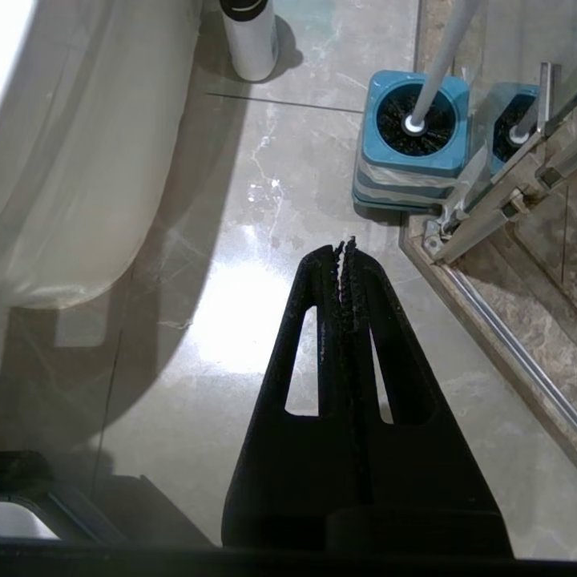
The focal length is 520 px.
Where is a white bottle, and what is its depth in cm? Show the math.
Position in the image: (251, 36)
Edge pixels: (228, 43), (277, 33)
Apparent size = sqrt((277 - 228)^2 + (43 - 33)^2) = 50 px
Physical size ≈ 6.1 cm
Depth = focal length * physical size / apparent size = 520 * 6.1 / 50 = 63.4 cm
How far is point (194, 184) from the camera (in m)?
0.68
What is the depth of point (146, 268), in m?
0.66
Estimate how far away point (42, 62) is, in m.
0.30
